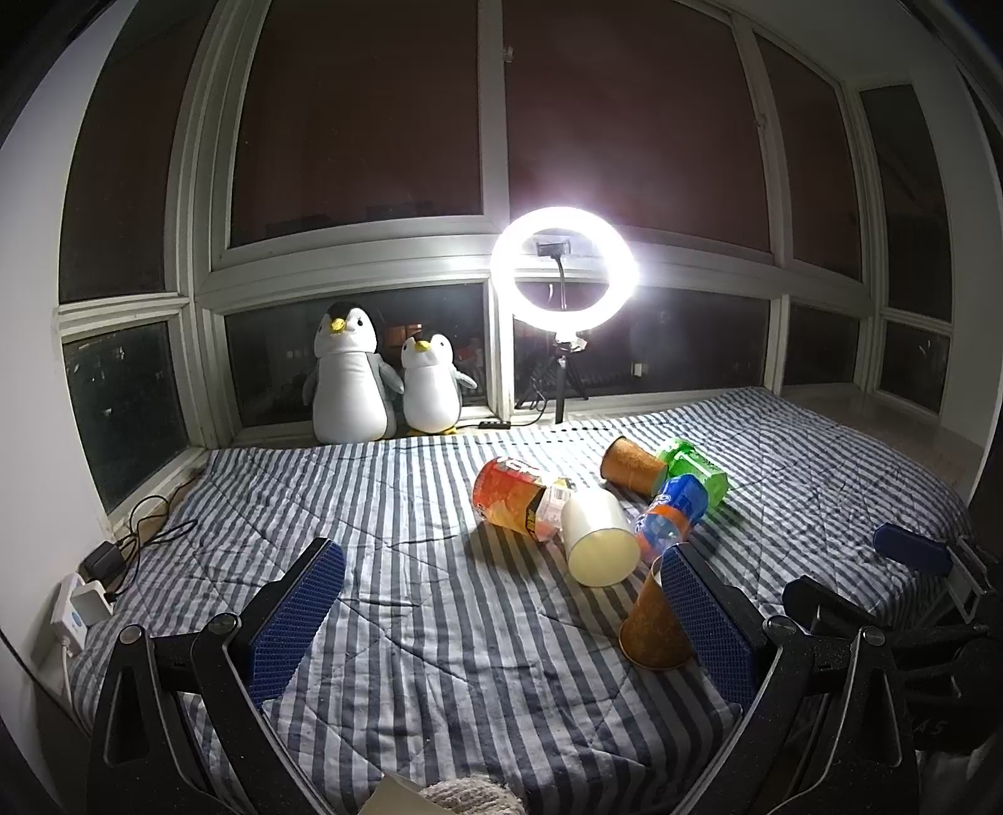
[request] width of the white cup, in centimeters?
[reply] 6.8cm
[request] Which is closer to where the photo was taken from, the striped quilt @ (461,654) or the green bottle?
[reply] That's the striped quilt.
